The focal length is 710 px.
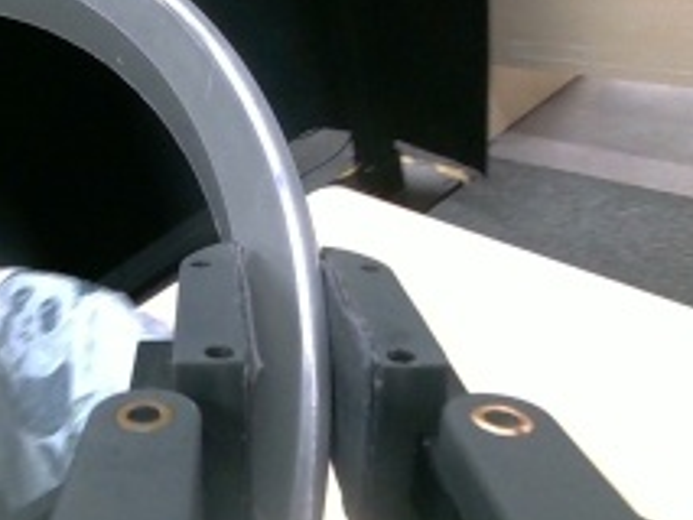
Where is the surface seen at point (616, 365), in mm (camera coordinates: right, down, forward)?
(170, 69, 495)

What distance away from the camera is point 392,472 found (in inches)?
3.29

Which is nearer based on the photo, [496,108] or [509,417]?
[509,417]

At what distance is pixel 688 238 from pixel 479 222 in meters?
0.43

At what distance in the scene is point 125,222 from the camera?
5.125 ft

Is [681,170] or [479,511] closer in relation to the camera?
[479,511]

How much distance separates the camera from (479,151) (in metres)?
1.67

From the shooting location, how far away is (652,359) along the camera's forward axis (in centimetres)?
49.5

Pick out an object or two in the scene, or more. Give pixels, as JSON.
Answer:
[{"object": "ring", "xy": [268, 219]}]

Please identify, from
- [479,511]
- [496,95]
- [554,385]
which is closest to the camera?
[479,511]

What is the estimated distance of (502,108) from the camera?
2101mm

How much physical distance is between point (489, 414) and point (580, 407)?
42.2 centimetres

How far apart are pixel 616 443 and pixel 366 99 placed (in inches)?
56.88

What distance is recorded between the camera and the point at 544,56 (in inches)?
70.30

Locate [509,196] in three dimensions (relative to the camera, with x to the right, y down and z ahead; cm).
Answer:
(39.3, -15.9, 186.8)

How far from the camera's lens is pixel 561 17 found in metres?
1.70

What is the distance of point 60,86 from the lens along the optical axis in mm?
1334

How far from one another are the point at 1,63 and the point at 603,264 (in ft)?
4.18
